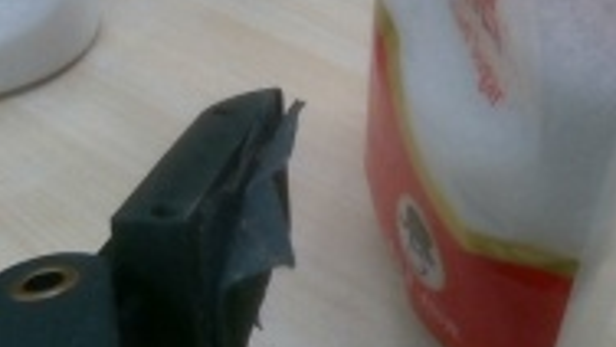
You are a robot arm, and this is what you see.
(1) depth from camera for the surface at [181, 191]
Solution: 7.7 centimetres
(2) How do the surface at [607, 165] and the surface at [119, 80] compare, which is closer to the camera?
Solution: the surface at [607, 165]
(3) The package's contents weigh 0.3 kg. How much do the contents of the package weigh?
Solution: The contents of the package weigh 0.3 kg.
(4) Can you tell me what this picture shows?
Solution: A dark gripper finger with ragged grey tape on it is near a red and white package with a gold band, on a pale wood-look surface with part of a white object in the corner.
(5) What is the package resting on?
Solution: It is on a pale, wood-look surface.
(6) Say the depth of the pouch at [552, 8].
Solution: 9.2 centimetres
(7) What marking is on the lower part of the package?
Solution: A pale oval emblem with a dark picture inside
